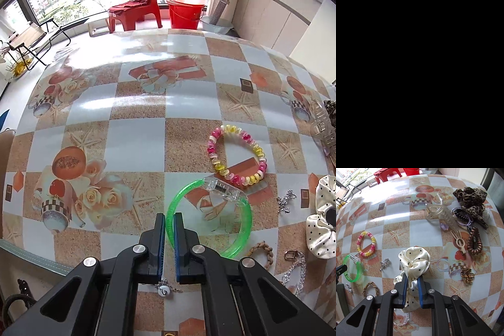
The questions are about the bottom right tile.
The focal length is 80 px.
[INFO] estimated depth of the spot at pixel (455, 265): 14.6 centimeters
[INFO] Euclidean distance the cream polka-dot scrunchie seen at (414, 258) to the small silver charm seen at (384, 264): 8.1 centimeters
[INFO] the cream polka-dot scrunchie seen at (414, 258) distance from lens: 11.8 centimeters
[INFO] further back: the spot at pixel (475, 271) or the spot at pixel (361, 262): The spot at pixel (361, 262)
